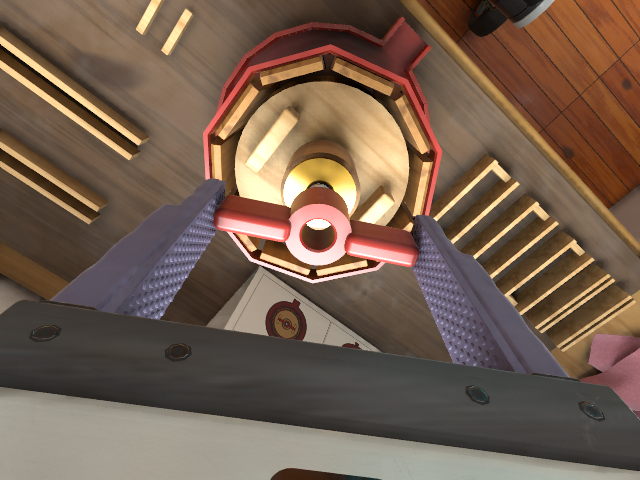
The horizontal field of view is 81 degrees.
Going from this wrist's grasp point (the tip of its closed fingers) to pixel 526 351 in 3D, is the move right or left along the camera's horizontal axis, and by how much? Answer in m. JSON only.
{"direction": "right", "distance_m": 0.060}

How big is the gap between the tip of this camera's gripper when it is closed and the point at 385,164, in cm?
10.6

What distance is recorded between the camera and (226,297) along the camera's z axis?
1.748ft

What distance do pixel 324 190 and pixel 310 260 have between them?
3.9 centimetres

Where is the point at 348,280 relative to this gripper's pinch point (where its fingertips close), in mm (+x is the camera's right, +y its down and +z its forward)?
(40, 69, 310)

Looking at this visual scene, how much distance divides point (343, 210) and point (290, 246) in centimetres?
3.3

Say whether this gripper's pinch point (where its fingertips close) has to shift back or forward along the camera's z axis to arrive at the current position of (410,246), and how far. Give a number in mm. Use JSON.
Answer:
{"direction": "back", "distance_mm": 22}

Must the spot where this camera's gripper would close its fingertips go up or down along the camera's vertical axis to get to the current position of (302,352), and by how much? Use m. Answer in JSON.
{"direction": "down", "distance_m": 0.035}

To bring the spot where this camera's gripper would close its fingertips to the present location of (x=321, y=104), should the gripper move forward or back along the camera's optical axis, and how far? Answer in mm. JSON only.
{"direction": "forward", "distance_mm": 62}

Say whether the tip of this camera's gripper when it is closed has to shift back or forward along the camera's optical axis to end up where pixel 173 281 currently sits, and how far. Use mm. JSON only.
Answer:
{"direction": "back", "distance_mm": 71}

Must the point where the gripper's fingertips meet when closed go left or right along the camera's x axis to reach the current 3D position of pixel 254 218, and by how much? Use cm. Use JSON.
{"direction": "left", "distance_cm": 3.1}

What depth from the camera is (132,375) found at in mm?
63

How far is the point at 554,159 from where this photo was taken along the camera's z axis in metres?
0.456

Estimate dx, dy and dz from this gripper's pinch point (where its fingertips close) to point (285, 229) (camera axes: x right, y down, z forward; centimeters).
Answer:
(-1.6, 0.7, -2.7)

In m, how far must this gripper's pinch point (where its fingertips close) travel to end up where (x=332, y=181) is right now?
0.044

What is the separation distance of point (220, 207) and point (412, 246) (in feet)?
0.316

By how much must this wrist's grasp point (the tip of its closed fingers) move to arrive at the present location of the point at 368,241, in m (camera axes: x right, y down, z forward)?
(0.024, 0.013, -0.024)

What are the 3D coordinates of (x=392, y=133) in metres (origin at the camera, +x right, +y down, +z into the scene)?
(0.054, -0.079, 0.278)

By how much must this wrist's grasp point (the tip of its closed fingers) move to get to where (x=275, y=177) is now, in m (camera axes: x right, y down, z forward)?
(-0.034, -0.037, 0.086)

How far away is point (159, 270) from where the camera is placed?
0.118m
